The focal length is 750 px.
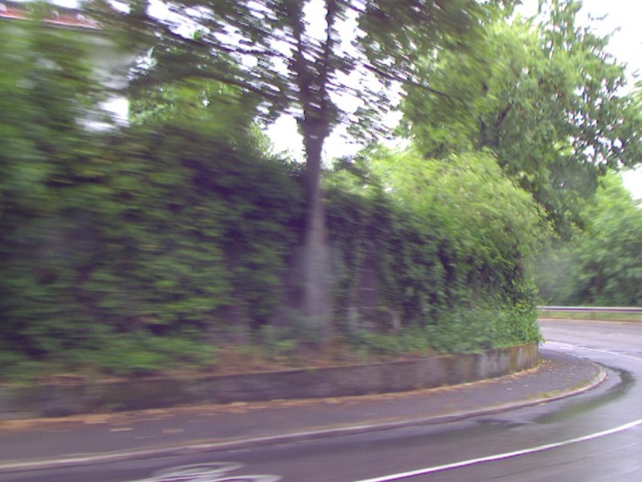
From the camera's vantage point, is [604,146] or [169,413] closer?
[169,413]

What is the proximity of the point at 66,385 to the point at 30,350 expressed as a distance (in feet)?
2.48

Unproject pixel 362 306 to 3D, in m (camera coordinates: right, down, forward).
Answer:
(0.72, 1.11, 13.00)

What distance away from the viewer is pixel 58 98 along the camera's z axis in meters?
9.11

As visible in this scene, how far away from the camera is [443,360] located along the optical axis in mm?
13476

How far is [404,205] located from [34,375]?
24.5ft

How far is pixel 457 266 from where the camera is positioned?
15.7m

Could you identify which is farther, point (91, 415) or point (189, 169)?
point (189, 169)

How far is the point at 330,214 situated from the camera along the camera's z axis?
1236 centimetres

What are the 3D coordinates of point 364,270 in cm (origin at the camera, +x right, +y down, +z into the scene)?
(75, 50, 1301)

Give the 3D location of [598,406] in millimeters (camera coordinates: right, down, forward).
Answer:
(4105, 2356, 10963)

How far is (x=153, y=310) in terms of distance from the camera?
9965 mm

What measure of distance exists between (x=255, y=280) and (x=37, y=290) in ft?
10.8

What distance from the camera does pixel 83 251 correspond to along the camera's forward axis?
9.43 m

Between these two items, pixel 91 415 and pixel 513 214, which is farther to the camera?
pixel 513 214

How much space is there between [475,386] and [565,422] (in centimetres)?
299

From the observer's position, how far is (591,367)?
16.8 m

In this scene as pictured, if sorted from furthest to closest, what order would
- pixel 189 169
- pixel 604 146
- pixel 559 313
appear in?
pixel 559 313, pixel 604 146, pixel 189 169

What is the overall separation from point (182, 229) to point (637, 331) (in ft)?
87.3

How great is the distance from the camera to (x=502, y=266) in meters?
20.2

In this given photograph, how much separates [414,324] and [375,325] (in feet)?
2.87

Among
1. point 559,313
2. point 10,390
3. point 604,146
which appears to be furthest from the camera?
point 559,313

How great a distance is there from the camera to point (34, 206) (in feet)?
29.5
